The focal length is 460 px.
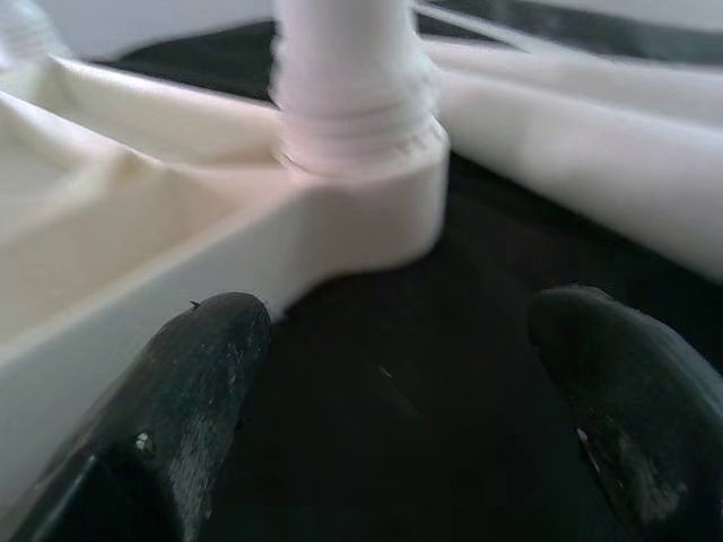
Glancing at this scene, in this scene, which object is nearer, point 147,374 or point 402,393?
point 147,374

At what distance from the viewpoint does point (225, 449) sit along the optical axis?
75 mm

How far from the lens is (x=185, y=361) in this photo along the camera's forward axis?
0.215 ft

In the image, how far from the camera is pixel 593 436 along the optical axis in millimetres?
77

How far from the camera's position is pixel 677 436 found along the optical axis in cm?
6.1

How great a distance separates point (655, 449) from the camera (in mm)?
64

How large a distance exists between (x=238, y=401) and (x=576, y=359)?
6.0cm

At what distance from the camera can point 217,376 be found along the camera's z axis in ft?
0.232

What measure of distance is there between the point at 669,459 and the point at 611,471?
1.2 cm

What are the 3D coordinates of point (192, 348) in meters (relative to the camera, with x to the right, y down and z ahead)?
(-0.026, 0.012, 0.069)

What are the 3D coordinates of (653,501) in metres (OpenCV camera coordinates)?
(0.040, 0.033, 0.064)

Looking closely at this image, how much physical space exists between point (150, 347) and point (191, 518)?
1.06 inches

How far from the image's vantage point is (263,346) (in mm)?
95

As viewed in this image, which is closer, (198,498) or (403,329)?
(198,498)

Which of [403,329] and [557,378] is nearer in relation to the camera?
[557,378]

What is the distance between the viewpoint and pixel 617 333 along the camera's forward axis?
2.90 inches

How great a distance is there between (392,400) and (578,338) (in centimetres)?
5.3

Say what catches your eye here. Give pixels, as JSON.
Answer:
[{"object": "white screwed-in leg", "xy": [351, 79]}]
